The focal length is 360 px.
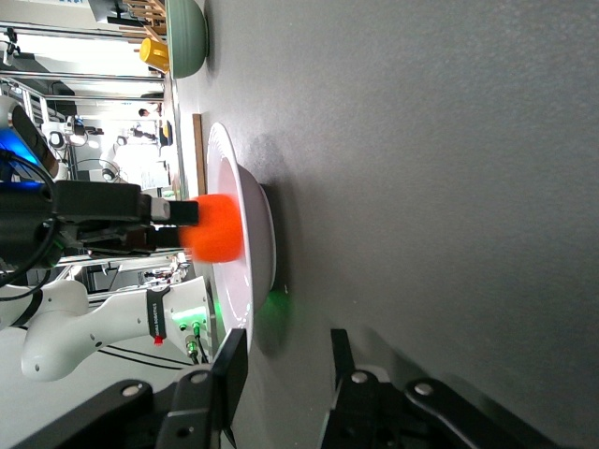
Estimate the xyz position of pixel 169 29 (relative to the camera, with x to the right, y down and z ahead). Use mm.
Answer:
(-197, -293, 535)

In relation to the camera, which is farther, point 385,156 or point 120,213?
point 120,213

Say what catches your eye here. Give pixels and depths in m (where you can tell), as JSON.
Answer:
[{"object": "orange", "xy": [212, 228], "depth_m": 0.329}, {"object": "plate", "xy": [225, 150]}]

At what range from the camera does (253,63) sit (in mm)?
324

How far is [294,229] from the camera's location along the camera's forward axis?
0.842ft

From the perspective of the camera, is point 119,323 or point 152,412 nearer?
point 152,412

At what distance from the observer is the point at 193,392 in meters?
0.110

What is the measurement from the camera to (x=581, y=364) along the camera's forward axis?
0.081 m

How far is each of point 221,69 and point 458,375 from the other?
46.7cm

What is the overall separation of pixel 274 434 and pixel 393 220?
313 mm

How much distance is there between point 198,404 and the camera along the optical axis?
0.333 feet

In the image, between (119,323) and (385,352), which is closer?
(385,352)

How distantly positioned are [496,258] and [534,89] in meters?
0.045

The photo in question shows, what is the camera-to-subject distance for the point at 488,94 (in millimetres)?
99

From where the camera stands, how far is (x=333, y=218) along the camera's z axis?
0.196m

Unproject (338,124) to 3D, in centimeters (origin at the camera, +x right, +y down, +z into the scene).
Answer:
(1.8, -5.1, 18.2)

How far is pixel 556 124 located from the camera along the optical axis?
8.3 cm

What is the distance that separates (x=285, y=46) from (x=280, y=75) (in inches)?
0.81
